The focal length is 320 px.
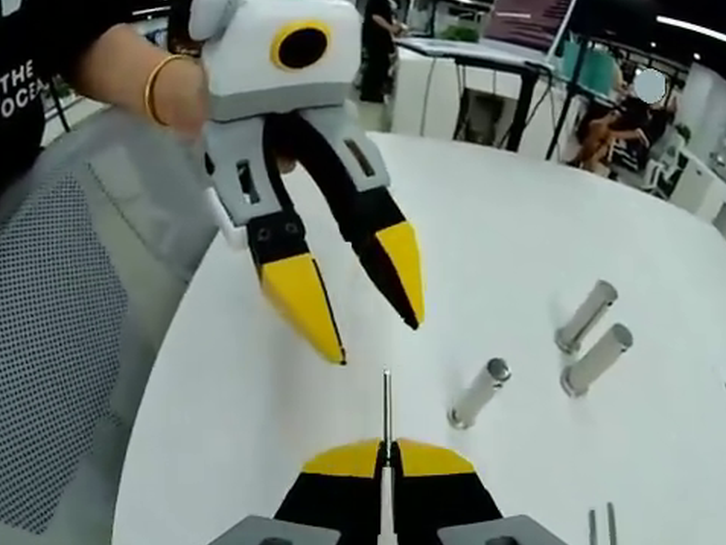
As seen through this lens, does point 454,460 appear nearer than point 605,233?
Yes

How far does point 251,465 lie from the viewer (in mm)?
153

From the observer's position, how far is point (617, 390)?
189 millimetres

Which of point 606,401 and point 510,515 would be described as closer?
point 510,515

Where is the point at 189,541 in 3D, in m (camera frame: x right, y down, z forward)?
(-0.100, 0.146, 0.112)

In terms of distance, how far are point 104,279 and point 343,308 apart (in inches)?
8.16

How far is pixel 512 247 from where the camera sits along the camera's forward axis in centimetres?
30.8

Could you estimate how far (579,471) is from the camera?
0.146 m

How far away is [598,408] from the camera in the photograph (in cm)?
17.9

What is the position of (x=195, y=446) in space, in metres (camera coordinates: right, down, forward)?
(-0.103, 0.103, 0.156)

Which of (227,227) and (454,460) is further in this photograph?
(227,227)

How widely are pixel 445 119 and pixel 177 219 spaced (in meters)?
1.974

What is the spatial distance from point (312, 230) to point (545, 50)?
54.2 centimetres

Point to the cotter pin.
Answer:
[387, 410]

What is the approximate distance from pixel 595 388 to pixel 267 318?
26.2cm

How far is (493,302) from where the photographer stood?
0.828 feet

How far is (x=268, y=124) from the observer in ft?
0.489

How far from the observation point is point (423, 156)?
0.455m
